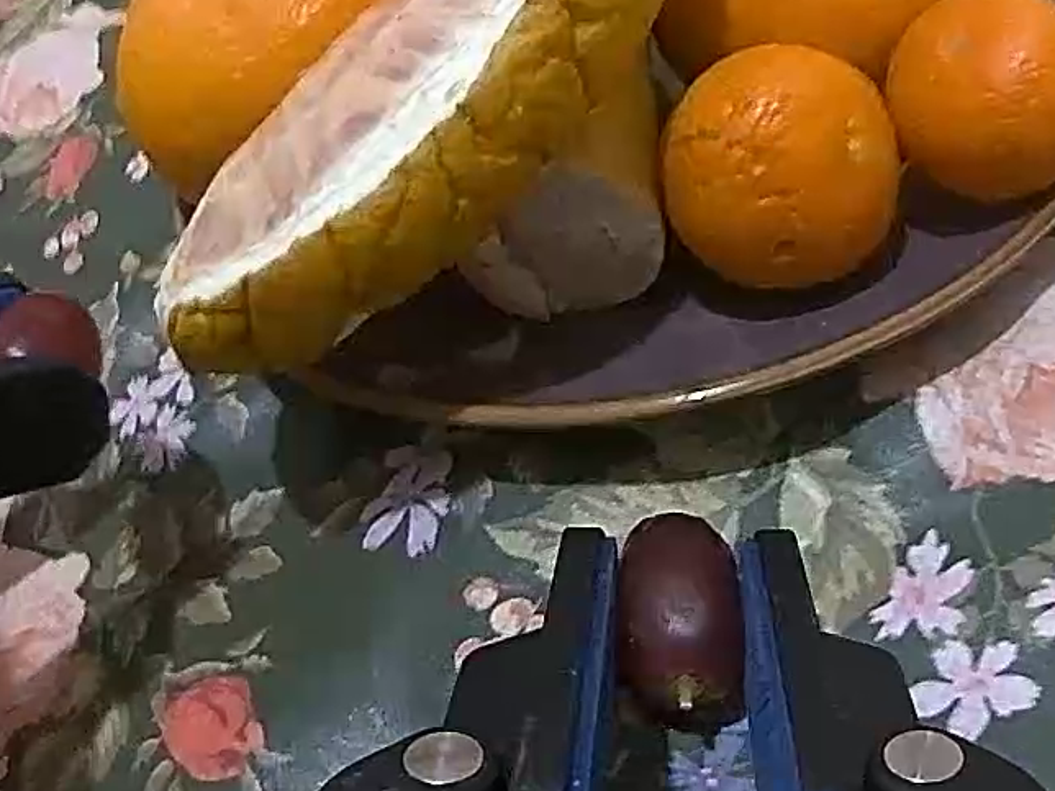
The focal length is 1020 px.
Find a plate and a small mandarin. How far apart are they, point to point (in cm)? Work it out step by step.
Plate: pixel (690, 346), depth: about 14.8 cm
Small mandarin: pixel (780, 169), depth: about 14.0 cm
Difference in the image plane: about 2.8 cm
Depth difference = 14.8 - 14.0 = 0.8 cm
Straight-line distance = sqrt(difference in the image plane^2 + depth difference^2) = sqrt(2.8^2 + 0.8^2) = 2.9 cm
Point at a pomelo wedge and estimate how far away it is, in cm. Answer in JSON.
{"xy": [516, 20], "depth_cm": 11.9}
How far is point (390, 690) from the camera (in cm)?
13.1
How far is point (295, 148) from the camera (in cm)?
12.9
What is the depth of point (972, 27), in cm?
14.3
